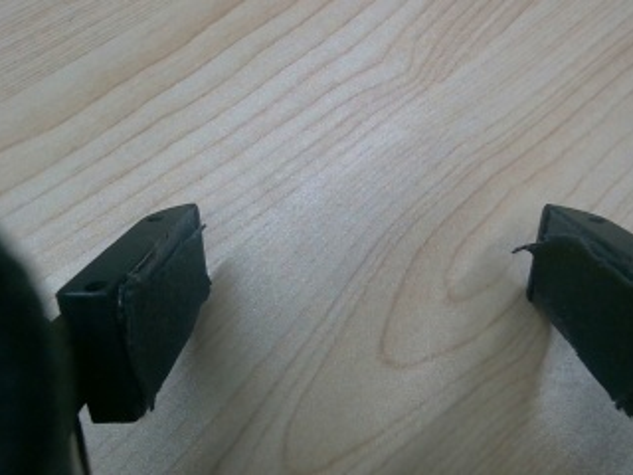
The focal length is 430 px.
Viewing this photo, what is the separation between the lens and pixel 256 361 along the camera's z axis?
96mm

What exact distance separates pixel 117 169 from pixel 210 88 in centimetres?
3.7

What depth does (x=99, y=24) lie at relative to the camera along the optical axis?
0.481 ft

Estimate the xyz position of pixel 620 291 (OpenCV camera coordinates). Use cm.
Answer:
(4.7, 0.8, 6.4)

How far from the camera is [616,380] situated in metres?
0.07

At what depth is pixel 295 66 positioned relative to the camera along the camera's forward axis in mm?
135

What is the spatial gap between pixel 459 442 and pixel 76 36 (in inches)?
6.46

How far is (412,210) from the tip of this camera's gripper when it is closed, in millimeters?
13

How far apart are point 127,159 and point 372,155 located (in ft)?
0.23

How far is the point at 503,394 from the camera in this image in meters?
0.09

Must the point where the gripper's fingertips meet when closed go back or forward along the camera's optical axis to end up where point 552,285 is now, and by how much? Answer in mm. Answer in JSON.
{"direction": "back", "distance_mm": 29}

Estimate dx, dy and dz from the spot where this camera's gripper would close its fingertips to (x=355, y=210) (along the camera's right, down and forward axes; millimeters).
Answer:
(-5, -9, 1)

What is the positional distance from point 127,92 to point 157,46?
0.066ft

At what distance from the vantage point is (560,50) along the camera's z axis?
0.13 meters

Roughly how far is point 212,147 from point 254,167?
1.4 cm

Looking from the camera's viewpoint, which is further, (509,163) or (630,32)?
(630,32)

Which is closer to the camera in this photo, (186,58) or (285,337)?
(285,337)

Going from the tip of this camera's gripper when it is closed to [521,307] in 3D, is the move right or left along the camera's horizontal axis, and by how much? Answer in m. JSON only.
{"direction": "right", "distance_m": 0.033}

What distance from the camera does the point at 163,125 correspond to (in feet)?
0.42

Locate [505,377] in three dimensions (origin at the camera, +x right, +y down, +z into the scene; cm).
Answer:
(4.1, 3.1, 9.2)

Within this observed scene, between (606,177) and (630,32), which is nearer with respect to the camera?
(606,177)

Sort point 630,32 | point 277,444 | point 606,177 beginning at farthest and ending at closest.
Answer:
1. point 630,32
2. point 606,177
3. point 277,444

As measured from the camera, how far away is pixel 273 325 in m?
0.10

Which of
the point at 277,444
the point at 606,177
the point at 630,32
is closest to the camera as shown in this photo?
the point at 277,444

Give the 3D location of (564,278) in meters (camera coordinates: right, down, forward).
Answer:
(0.046, 0.008, 0.078)

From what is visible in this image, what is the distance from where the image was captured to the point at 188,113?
0.13m

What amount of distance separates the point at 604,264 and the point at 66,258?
0.387ft
